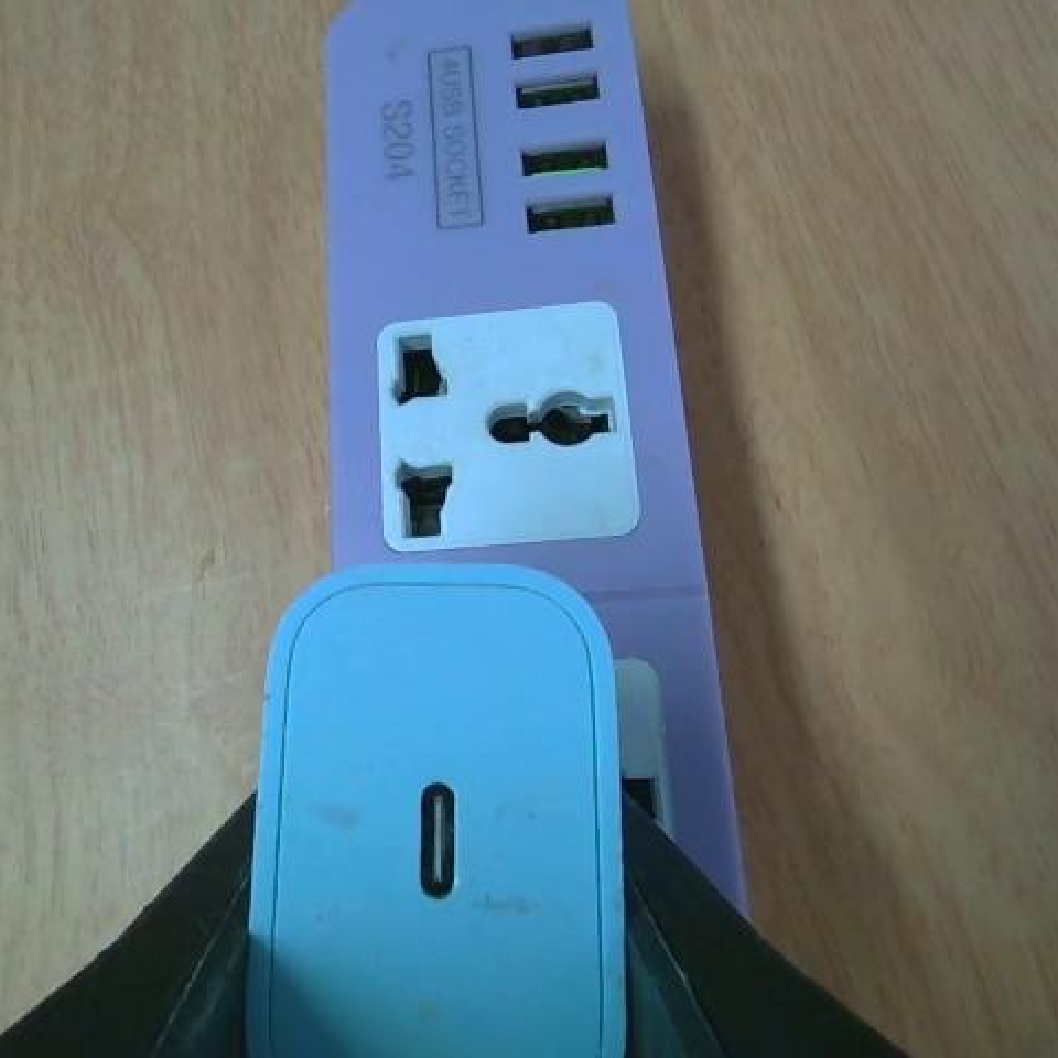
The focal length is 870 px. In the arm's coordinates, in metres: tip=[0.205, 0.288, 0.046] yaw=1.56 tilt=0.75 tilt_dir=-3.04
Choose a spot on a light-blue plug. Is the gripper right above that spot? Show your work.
Light-blue plug: at (437, 750)
Where the gripper would land: (435, 829)
Error right in the image ≈ 0.004 m
Error up in the image ≈ 0.008 m
Image right, in the arm's axes = (cos(yaw), sin(yaw)) = (cos(1.56), sin(1.56)) = (0.011, 1.000)
Image up, in the arm's axes = (-sin(yaw), cos(yaw)) = (-1.000, 0.011)
Move = error right · image right + error up · image up = 0.004 · (0.011, 1.000) + 0.008 · (-1.000, 0.011) = (-0.008, 0.004) m
New position = tip + move = (0.205, 0.288) + (-0.008, 0.004) = (0.197, 0.292) m
Length of the move = √((-0.008)² + 0.004²) = 0.009 m
Lined up (within 0.02 m)? 0.009 < 0.02, so yes
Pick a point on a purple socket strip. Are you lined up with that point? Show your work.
Purple socket strip: at (508, 331)
Where the gripper would land: (435, 829)
Error right in the image ≈ 0.009 m
Error up in the image ≈ 0.066 m
Image right, in the arm's axes = (cos(yaw), sin(yaw)) = (cos(1.56), sin(1.56)) = (0.011, 1.000)
Image up, in the arm's axes = (-sin(yaw), cos(yaw)) = (-1.000, 0.011)
Move = error right · image right + error up · image up = 0.009 · (0.011, 1.000) + 0.066 · (-1.000, 0.011) = (-0.066, 0.010) m
New position = tip + move = (0.205, 0.288) + (-0.066, 0.010) = (0.139, 0.298) m
Length of the move = √((-0.066)² + 0.010²) = 0.067 m
Lined up (within 0.02 m)? 0.067 ≥ 0.02, so no
